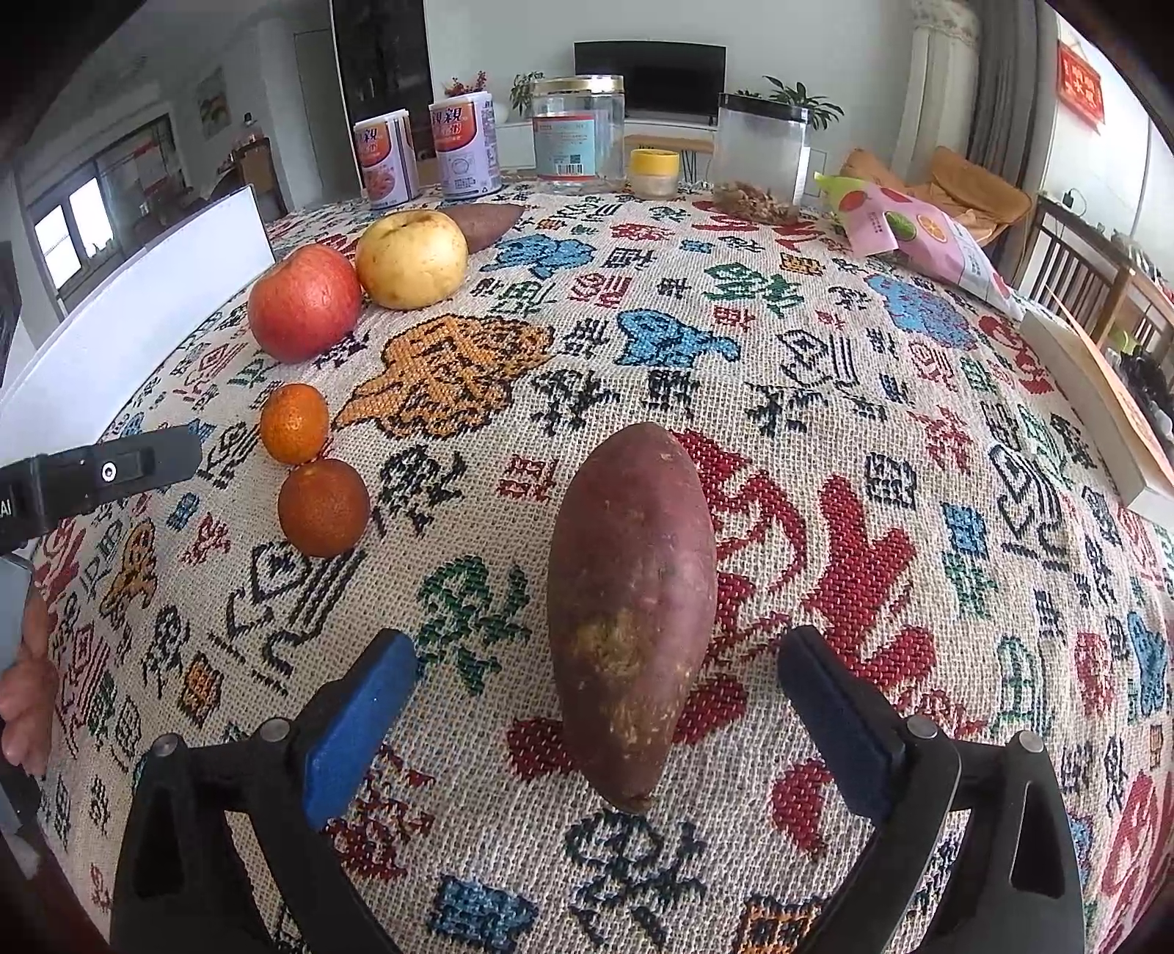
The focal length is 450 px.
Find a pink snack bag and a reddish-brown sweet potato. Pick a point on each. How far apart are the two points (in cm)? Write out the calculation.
Pink snack bag: pixel (925, 235), depth: about 24.2 cm
Reddish-brown sweet potato: pixel (632, 602), depth: about 8.6 cm
Difference in the image plane: about 35.2 cm
Depth difference = 24.2 - 8.6 = 15.6 cm
Distance = sqrt(difference in the image plane^2 + depth difference^2) = sqrt(35.2^2 + 15.6^2) = 38.5 cm
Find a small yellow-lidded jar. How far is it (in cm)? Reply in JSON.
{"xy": [655, 173], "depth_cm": 32.7}
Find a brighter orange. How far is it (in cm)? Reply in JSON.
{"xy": [294, 424], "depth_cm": 14.0}
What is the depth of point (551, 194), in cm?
36.4
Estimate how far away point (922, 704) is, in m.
0.10
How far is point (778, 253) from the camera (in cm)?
27.0
